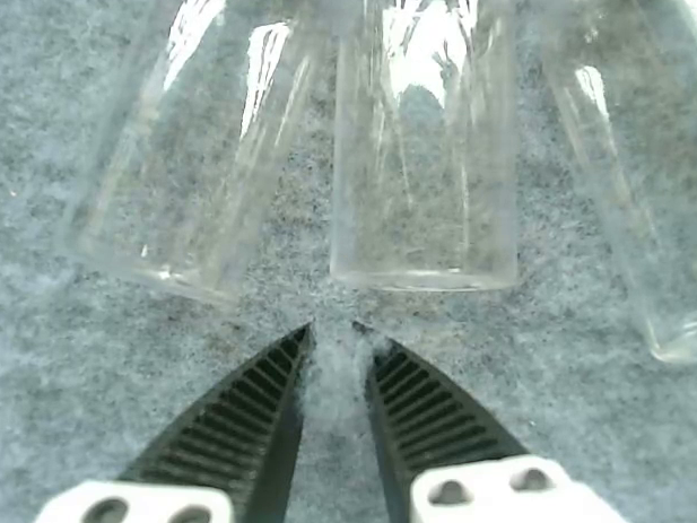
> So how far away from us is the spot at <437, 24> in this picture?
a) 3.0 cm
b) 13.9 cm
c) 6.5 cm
b
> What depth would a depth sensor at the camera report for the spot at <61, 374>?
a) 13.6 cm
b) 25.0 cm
a
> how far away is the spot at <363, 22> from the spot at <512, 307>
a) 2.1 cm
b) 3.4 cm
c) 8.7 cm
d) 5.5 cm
c
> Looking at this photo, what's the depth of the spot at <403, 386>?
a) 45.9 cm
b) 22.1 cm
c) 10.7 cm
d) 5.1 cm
c
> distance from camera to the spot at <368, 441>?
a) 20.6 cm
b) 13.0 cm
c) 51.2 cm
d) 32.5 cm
b
